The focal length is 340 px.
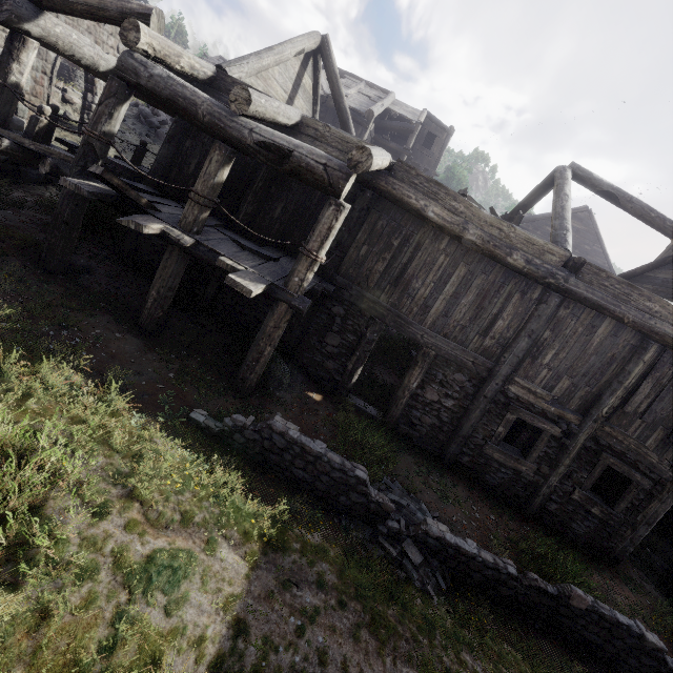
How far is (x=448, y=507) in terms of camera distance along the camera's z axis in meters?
7.27

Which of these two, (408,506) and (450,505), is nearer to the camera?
(408,506)

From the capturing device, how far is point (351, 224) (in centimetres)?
776

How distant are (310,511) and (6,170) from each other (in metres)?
12.0

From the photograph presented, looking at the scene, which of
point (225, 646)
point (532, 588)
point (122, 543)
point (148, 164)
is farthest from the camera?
point (148, 164)

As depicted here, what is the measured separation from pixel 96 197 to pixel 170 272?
1.63 m

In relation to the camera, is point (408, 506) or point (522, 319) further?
point (522, 319)

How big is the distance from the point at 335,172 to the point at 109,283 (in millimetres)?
5774

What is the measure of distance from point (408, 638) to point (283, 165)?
7080mm

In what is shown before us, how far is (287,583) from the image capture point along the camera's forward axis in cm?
404

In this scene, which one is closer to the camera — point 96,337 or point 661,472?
point 96,337

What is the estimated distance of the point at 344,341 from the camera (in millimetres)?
8539

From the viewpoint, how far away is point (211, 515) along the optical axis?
14.0ft

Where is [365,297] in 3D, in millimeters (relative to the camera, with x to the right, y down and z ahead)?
(701, -956, 8156)

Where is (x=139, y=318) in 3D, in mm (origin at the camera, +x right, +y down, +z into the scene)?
(-3989, -372, 6809)

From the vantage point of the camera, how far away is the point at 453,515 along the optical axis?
23.3ft

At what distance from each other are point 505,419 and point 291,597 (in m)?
6.43

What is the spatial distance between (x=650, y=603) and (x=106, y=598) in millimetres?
11567

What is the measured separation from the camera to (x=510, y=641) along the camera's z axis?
5.14 metres

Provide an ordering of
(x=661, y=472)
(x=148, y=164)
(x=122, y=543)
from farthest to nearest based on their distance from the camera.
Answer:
(x=148, y=164)
(x=661, y=472)
(x=122, y=543)

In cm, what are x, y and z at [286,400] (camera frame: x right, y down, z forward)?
(-110, 140, 743)

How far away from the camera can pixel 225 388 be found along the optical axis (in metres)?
6.70

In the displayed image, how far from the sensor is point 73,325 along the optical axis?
5918 millimetres
